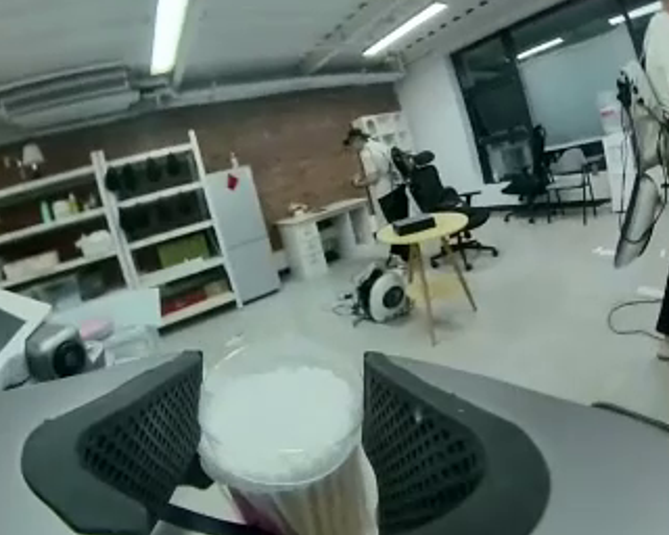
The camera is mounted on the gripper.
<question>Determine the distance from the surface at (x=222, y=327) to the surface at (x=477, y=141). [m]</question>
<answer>4.60</answer>
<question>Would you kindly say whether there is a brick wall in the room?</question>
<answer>Yes, there is a brick wall at the back of the room.</answer>
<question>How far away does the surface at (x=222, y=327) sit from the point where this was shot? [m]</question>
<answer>3.07</answer>
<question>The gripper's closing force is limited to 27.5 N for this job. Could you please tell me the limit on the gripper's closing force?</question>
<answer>27.5 N</answer>
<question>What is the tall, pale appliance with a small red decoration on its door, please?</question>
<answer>A refrigerator</answer>
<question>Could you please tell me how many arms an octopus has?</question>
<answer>Eight arms</answer>
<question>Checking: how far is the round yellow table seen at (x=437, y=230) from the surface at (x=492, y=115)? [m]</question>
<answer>3.72</answer>
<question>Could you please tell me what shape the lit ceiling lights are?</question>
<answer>The lit ceiling lights are long and straight, like narrow bars.</answer>
